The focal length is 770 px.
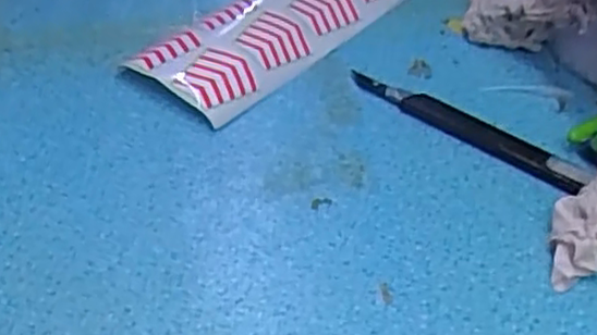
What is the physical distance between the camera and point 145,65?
1.548ft

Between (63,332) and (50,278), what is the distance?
0.113 feet

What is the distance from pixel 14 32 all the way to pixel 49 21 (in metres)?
0.028

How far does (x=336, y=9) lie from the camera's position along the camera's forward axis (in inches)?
20.29

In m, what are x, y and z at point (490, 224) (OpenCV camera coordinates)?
(0.097, 0.029, 0.399)

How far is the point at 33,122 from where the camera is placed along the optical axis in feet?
1.453

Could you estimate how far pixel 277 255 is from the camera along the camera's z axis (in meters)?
0.379

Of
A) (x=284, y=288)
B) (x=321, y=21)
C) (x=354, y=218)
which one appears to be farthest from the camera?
(x=321, y=21)

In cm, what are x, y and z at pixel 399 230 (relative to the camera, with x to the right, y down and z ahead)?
(5.1, 3.1, 39.4)

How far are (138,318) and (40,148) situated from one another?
135 mm

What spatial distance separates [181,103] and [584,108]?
0.242 m

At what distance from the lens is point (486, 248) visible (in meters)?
0.385

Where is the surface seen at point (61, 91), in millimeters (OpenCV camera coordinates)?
(-145, -46, 466)

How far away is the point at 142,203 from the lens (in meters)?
0.400

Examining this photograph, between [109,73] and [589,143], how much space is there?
284 millimetres

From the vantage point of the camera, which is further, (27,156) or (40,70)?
(40,70)

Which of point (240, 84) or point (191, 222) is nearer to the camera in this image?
point (191, 222)

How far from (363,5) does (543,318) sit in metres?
0.260

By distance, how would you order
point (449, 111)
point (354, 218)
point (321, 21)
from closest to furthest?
1. point (354, 218)
2. point (449, 111)
3. point (321, 21)

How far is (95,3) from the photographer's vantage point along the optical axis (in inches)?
21.39

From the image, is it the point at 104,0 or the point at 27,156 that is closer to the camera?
the point at 27,156

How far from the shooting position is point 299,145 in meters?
0.439

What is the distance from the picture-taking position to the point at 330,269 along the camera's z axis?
374mm
